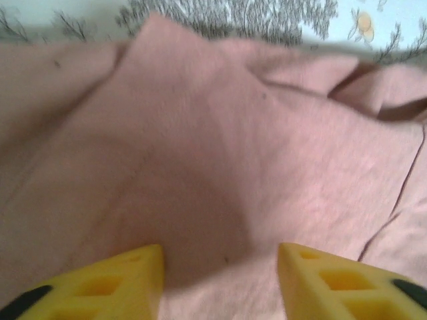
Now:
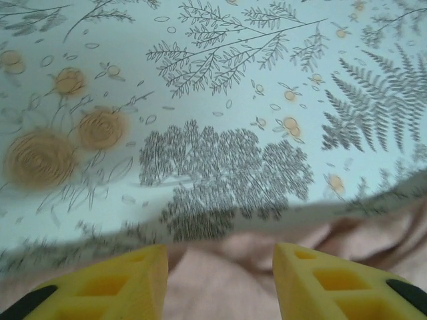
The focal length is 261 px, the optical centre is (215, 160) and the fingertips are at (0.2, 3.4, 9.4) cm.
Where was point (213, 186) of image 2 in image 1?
out of view
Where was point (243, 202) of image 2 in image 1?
[242, 21]
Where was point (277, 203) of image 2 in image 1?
[287, 33]
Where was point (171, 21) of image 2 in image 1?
out of view
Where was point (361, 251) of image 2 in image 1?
[396, 98]
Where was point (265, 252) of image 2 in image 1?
[273, 66]
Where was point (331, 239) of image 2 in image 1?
[361, 77]
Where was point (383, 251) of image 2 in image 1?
[422, 101]
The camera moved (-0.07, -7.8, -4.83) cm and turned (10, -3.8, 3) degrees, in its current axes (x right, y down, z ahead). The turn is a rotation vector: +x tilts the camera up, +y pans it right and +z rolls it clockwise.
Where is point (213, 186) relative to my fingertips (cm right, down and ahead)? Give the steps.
In image 1: out of view, so can't triangulate
Estimated depth ≈ 18.6 cm
Right of the camera = (x - centre x) × depth / focal length = (213 - 215) × 18.6 / 261 = -0.1 cm
Down from the camera = (y - centre y) × depth / focal length = (186 - 160) × 18.6 / 261 = 1.9 cm
Offset = (right, down, depth) - fingertips = (-0.1, 1.9, 18.6) - (0.2, 3.4, 9.4) = (-0.3, -1.5, 9.2) cm
Between the fingers? no
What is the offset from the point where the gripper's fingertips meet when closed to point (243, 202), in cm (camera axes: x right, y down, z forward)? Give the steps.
In image 1: (242, 21)
Lens distortion: small
With the camera's turn undone = (242, 21) rotated by (-10, 3.8, -3) degrees = (251, 73)
Shift in y = 73 - 202 = -129 px
Pixels from centre = 73 - 160 = -87 px
Depth = (focal length × move down - pixels from centre × move ahead) / shift = (261 × (-7.8) - (-87) × (-4.83)) / (-129) = (-2035.8 - 420.21) / (-129) = -2456.01 / (-129) = 19.0 cm
Right of the camera = (x - centre x) × depth / focal length = (243 - 215) × 19.0 / 261 = 2.0 cm
Down from the camera = (y - centre y) × depth / focal length = (202 - 160) × 19.0 / 261 = 3.1 cm
Offset = (right, down, depth) - fingertips = (2.0, 3.1, 19.0) - (0.2, 3.4, 9.4) = (1.8, -0.3, 9.6) cm
Between the fingers? no
